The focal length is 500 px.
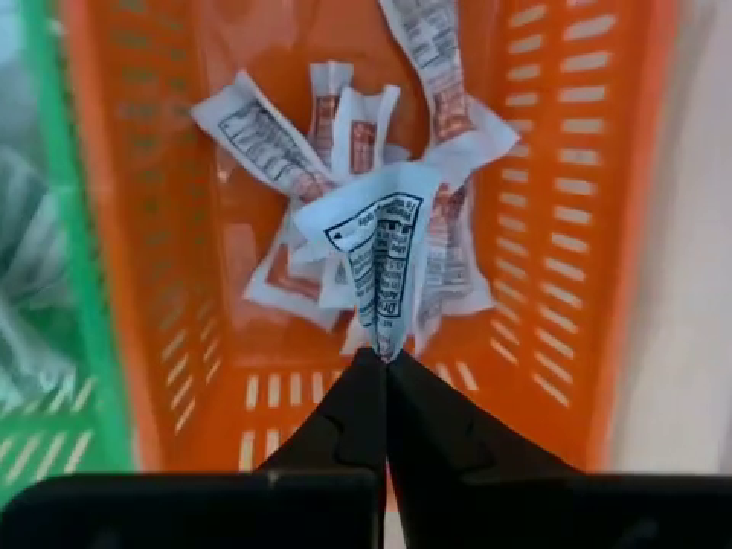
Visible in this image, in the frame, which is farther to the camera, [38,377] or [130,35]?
[38,377]

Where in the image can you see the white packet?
(385, 339)

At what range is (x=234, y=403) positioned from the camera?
14.7 cm

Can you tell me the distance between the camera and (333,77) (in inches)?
5.27

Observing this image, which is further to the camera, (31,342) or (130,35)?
(31,342)

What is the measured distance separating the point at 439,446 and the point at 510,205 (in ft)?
0.317

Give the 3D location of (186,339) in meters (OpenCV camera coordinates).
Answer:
(-0.048, 0.017, 0.128)

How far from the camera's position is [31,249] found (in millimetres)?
118

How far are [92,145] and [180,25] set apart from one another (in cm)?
5.4

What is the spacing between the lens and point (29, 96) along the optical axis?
0.113 metres

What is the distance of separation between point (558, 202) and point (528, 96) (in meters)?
0.030

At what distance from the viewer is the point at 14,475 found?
117mm

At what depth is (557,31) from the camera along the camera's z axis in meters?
0.119

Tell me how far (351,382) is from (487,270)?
8.6 centimetres

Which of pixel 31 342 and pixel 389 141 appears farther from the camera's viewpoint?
pixel 389 141

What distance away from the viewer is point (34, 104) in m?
0.113

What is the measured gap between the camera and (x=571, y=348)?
0.127 m

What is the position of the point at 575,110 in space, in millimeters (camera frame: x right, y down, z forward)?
(48, -37, 116)

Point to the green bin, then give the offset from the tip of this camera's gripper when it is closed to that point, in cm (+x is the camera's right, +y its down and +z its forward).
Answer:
[70,229], offset (-5.9, -2.9, -1.9)
